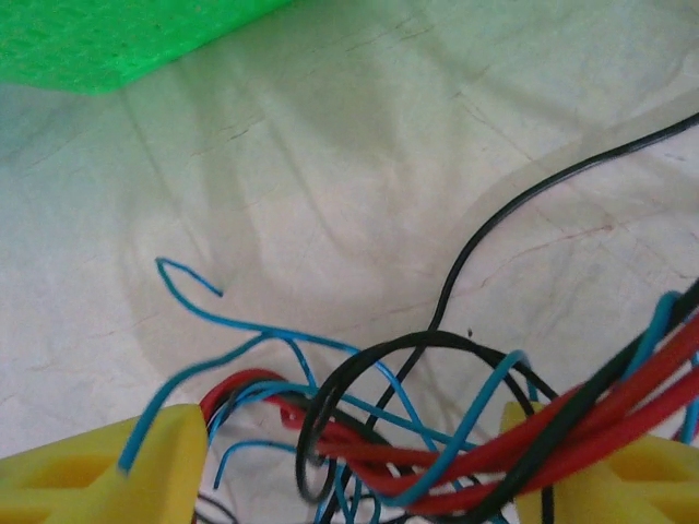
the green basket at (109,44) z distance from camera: 5.2 in.
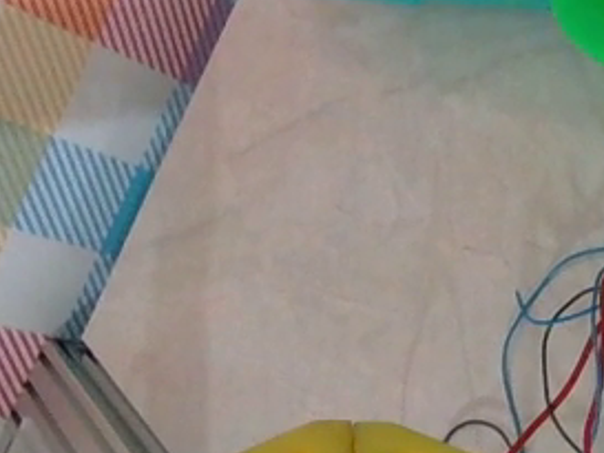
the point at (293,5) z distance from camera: 26.2 in.
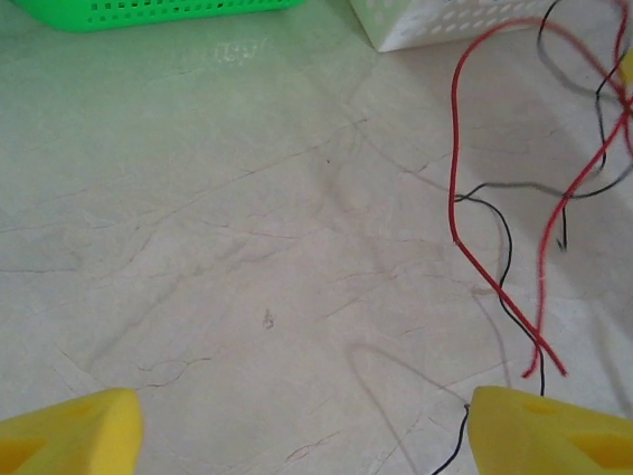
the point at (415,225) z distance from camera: 11.8 in.
